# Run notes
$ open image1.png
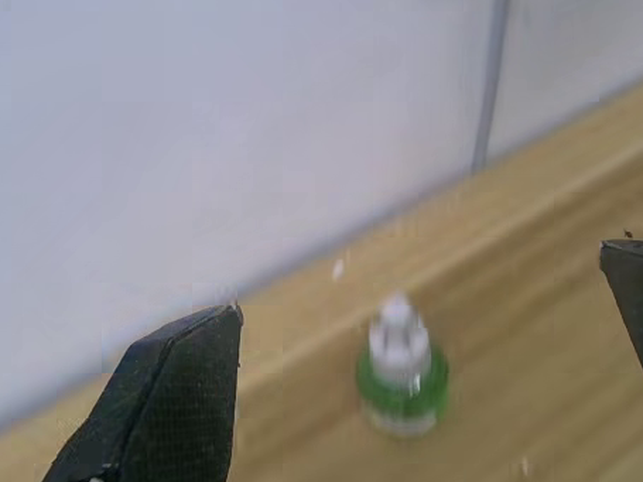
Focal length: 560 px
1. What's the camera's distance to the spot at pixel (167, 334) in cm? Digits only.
8.7
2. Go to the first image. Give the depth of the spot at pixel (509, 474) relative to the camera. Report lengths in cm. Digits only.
24.6
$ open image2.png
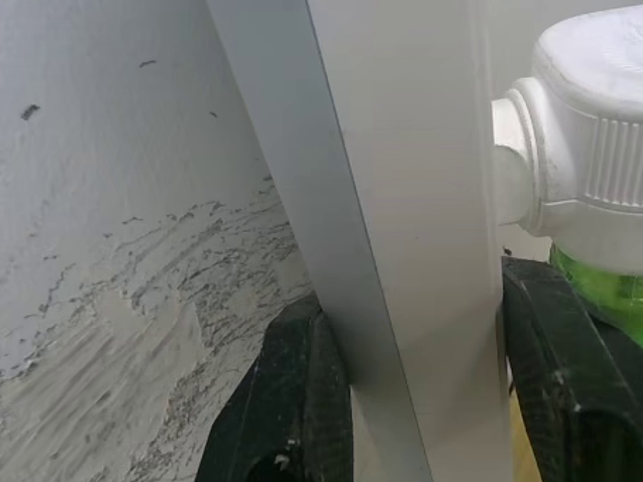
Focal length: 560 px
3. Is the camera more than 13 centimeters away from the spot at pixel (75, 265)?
Nope.
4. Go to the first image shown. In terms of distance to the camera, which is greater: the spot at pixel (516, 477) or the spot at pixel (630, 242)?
spot at pixel (516, 477)
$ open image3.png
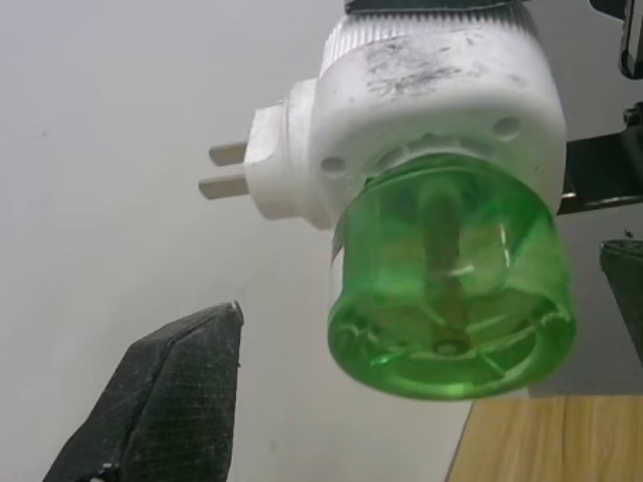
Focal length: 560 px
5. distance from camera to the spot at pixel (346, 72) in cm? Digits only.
10.2
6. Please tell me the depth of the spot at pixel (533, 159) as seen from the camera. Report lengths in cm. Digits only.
10.3
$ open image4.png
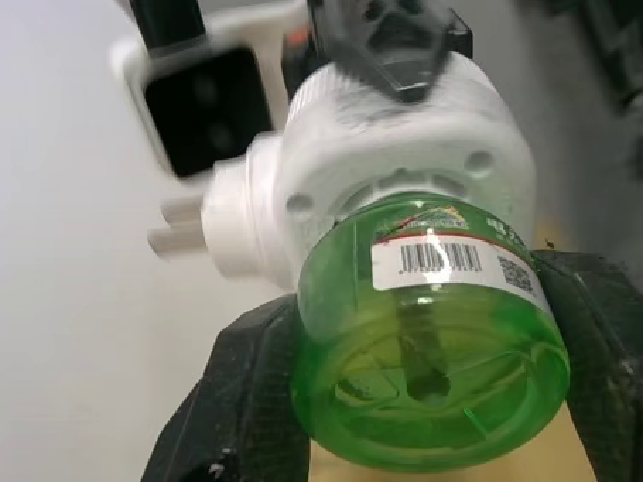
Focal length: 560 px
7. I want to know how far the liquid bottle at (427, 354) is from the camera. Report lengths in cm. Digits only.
7.8
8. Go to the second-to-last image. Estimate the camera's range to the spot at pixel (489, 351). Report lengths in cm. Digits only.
9.4
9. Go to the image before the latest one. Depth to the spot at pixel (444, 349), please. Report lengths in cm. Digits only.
9.5
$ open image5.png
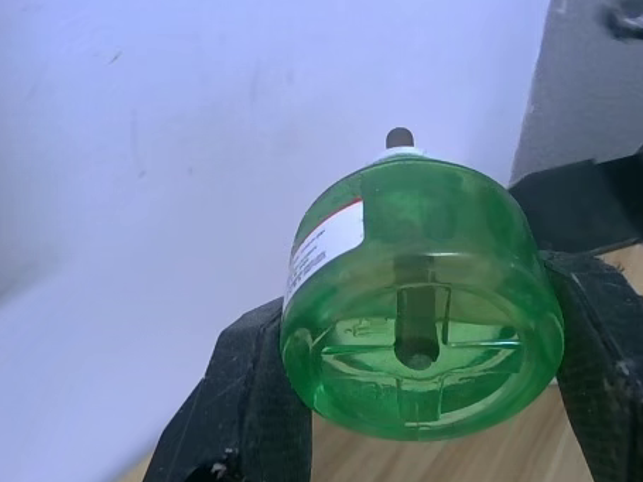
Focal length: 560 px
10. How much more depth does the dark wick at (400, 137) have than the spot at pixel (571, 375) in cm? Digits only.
5.0
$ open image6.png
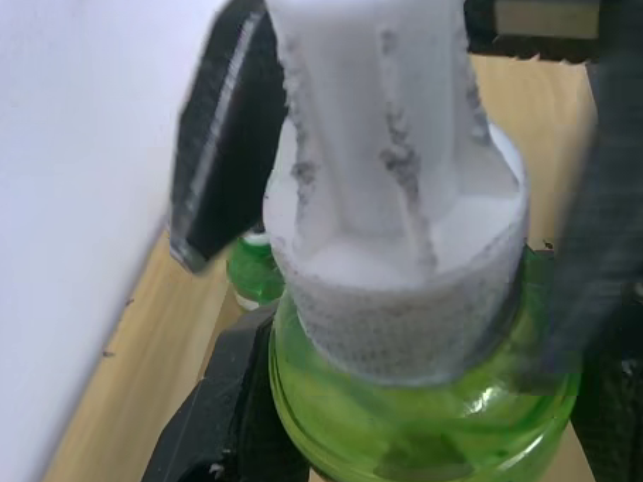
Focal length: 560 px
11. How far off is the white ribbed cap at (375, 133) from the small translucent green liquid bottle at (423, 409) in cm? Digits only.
3.2
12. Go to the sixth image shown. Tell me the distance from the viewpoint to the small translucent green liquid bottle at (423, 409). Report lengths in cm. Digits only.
6.3
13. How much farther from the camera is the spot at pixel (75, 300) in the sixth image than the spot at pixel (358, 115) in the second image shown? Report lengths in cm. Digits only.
24.9
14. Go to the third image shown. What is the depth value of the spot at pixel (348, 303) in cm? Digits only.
9.3
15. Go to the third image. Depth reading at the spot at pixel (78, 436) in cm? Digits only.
7.0
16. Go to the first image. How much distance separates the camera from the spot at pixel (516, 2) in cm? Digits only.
29.1
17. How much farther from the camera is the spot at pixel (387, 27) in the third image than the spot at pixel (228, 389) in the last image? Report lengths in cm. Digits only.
3.7
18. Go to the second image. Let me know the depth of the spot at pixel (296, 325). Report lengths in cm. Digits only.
8.2
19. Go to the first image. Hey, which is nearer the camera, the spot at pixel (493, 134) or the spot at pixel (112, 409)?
spot at pixel (112, 409)
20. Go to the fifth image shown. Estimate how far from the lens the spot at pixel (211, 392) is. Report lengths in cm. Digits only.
7.4
